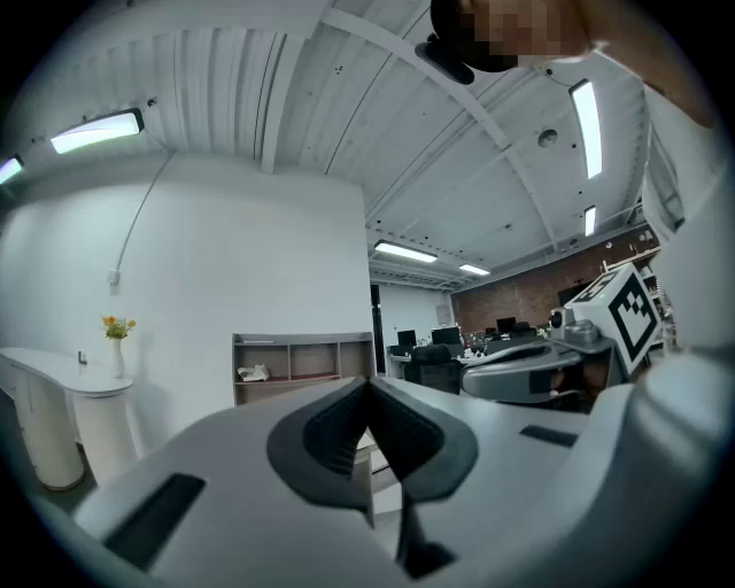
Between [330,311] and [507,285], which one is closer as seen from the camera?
[330,311]

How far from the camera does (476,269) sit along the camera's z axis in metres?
3.600

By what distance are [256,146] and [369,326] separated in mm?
1886

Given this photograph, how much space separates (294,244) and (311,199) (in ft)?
1.639

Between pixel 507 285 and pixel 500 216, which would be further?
pixel 507 285

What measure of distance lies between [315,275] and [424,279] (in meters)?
3.905

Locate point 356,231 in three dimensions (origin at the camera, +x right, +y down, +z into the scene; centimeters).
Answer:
(-9.3, -56.6, 154.8)

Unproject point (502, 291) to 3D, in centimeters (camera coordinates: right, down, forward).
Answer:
(400.1, -3.8, 434.0)

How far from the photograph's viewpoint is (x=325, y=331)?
1185 mm

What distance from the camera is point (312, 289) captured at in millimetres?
1216

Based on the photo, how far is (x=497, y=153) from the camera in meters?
1.244

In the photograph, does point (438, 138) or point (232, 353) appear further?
point (438, 138)

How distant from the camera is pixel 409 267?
3.959m

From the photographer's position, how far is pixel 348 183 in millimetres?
1676

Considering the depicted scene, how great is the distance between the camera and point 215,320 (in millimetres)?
851

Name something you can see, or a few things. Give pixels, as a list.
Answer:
- flower vase (116, 343)

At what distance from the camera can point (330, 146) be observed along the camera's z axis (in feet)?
4.199

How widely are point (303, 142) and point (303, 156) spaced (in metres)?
0.149
